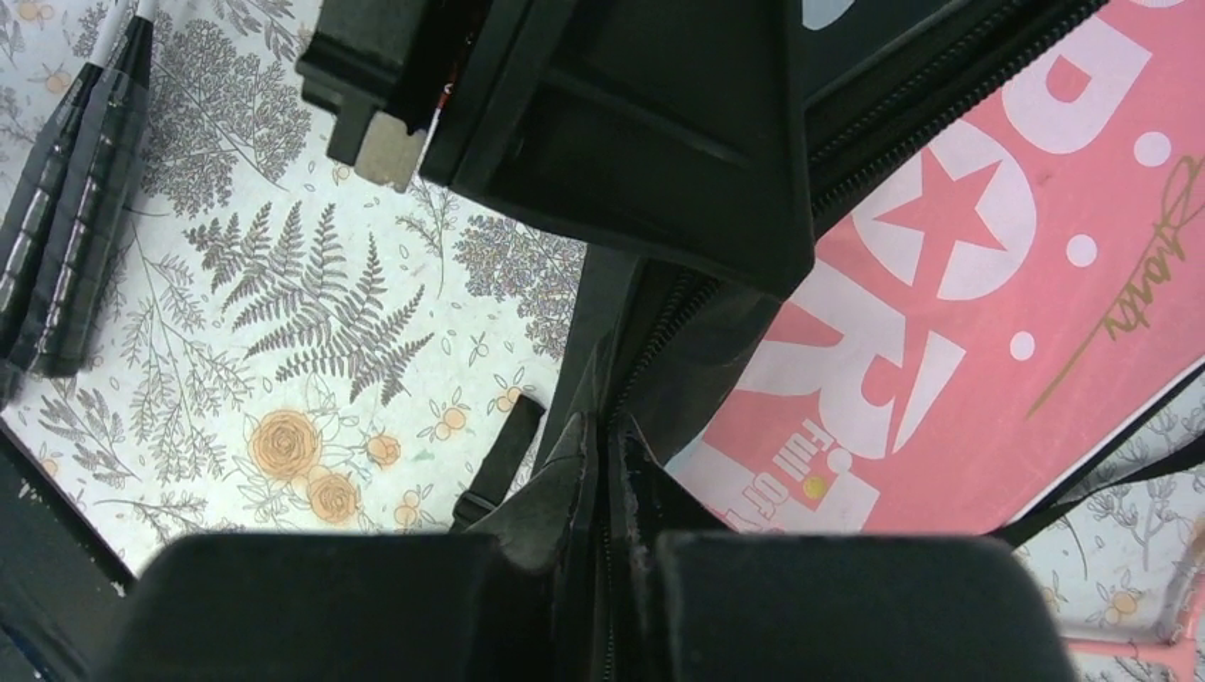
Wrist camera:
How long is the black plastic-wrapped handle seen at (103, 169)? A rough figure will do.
0.16 metres
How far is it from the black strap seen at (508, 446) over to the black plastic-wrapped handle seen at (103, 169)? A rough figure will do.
0.26 metres
